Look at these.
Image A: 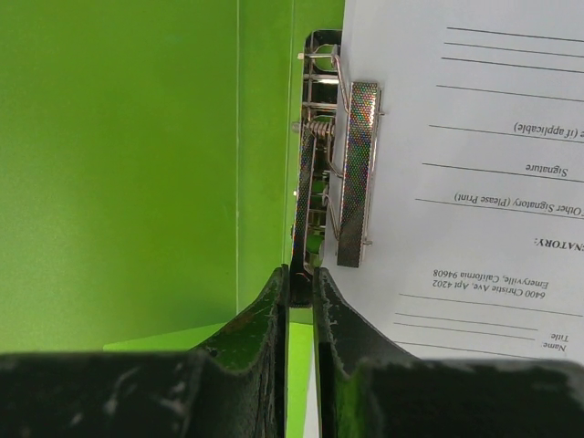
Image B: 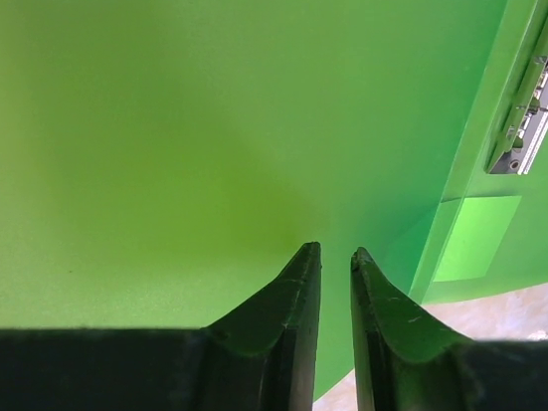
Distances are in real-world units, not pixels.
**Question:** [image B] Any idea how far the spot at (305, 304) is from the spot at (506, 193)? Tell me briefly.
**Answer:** My estimate is 20.3 cm.

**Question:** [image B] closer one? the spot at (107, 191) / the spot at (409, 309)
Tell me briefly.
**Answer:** Going with the spot at (409, 309).

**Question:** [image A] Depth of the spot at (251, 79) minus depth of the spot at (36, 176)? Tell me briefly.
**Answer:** Something like -2.8 cm.

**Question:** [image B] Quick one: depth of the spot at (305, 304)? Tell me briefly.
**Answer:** Maybe 9.6 cm.

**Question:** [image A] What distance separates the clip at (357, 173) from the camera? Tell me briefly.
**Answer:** Looks like 14.2 cm.

